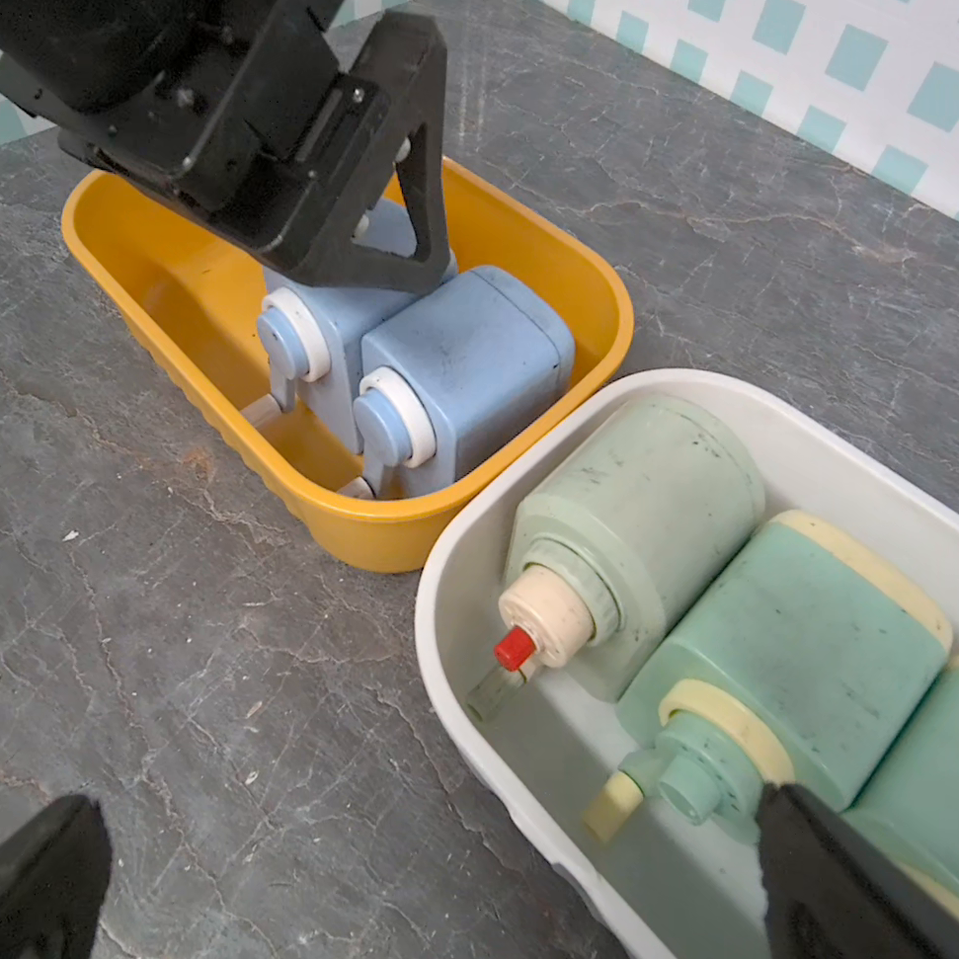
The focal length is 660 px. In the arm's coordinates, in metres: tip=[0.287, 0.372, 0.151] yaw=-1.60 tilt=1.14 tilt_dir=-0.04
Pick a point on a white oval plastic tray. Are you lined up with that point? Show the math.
White oval plastic tray: pixel (673, 884)
Where the gripper would land if it went straight down: (422, 947)
Gap right in the picture ≈ 0.080 m
Gap up in the picture ≈ 0.016 m
Picture right, in the arm's axes = (cos(yaw), sin(yaw)) = (cos(-1.60), sin(-1.60)) = (-0.029, -1.000)
Picture up, in the arm's axes = (-sin(yaw), cos(yaw)) = (1.000, -0.029)
Move = gap right × picture right + gap up × picture up = 0.080 × (-0.029, -1.000) + 0.016 × (1.000, -0.029) = (0.014, -0.080) m
Goal = tip + move = (0.287, 0.372) + (0.014, -0.080) = (0.301, 0.292) m
Distance to move = √(0.014² + (-0.080)²) = 0.081 m
Lined up (within 0.02 m)? 0.081 ≥ 0.02, so no
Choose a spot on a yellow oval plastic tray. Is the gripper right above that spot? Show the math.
Yellow oval plastic tray: pixel (179, 279)
Where the gripper would land if it went straight down: (422, 947)
Gap right in the picture ≈ -0.135 m
Gap up in the picture ≈ 0.280 m
Picture right, in the arm's axes = (cos(yaw), sin(yaw)) = (cos(-1.60), sin(-1.60)) = (-0.029, -1.000)
Picture up, in the arm's axes = (-sin(yaw), cos(yaw)) = (1.000, -0.029)
Move = gap right × picture right + gap up × picture up = -0.135 × (-0.029, -1.000) + 0.280 × (1.000, -0.029) = (0.284, 0.127) m
Goal = tip + move = (0.287, 0.372) + (0.284, 0.127) = (0.571, 0.499) m
Distance to move = √(0.284² + 0.127²) = 0.311 m
Lined up (within 0.02 m)? 0.311 ≥ 0.02, so no
